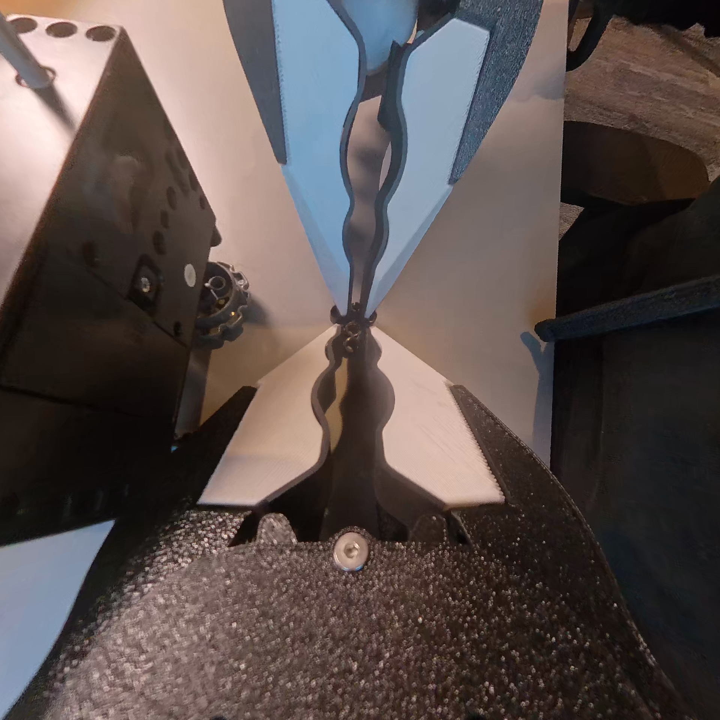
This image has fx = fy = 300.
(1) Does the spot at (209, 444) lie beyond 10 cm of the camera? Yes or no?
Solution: no
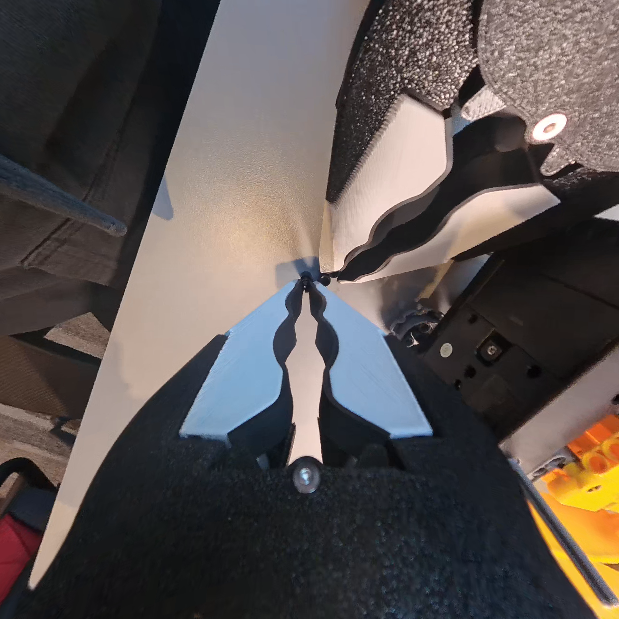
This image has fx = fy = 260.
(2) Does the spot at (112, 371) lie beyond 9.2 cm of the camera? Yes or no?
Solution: yes
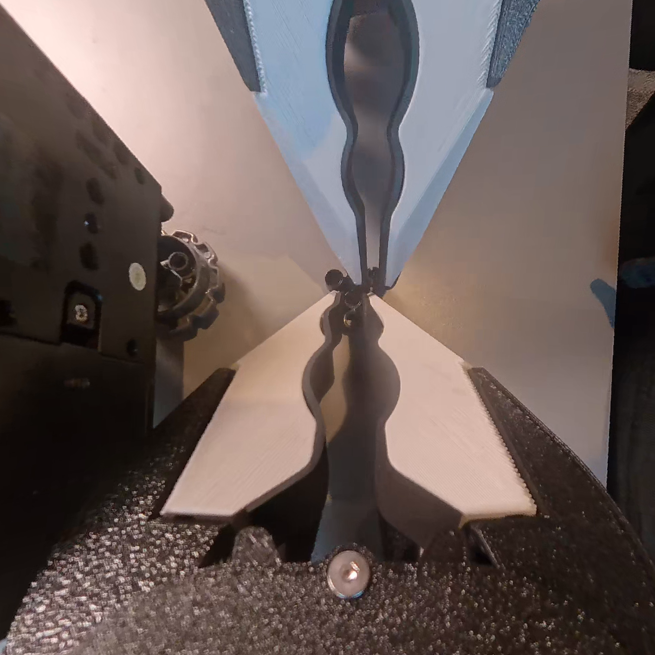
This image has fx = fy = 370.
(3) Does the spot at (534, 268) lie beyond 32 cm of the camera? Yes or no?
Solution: no
